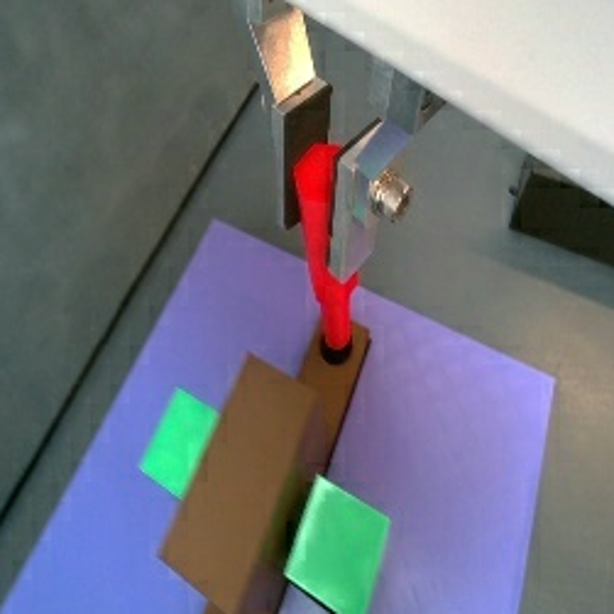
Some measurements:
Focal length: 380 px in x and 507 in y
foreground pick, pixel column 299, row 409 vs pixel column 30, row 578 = pixel column 299, row 409
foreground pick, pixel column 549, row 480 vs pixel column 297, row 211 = pixel column 297, row 211
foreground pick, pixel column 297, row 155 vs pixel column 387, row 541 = pixel column 297, row 155
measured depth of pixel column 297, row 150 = 0.13m
